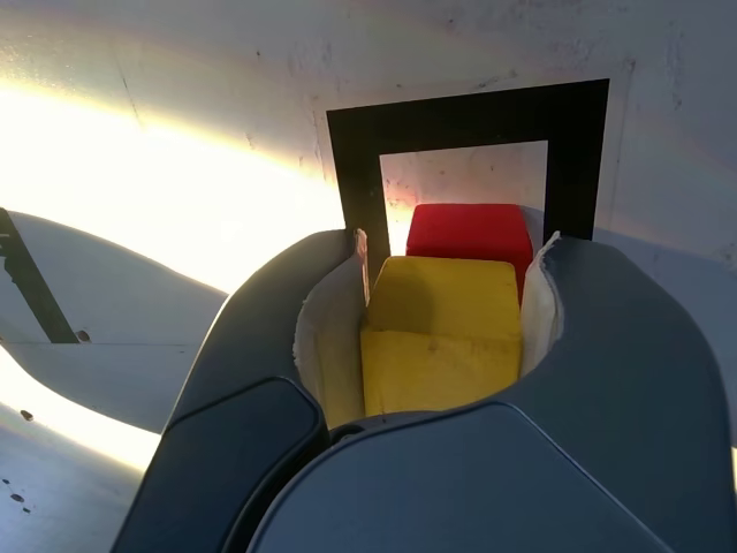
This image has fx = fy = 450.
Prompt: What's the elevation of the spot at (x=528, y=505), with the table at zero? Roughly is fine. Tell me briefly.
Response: Relative to the table, the height of the spot at (x=528, y=505) is 14 cm.

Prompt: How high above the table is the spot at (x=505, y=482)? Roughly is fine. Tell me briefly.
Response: The spot at (x=505, y=482) is 13 cm above the table.

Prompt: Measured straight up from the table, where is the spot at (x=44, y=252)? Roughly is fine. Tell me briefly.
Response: Measured up from the table, the spot at (x=44, y=252) is at 0 cm.

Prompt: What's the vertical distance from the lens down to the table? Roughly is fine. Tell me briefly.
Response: The lens's height over the table is 17 cm.

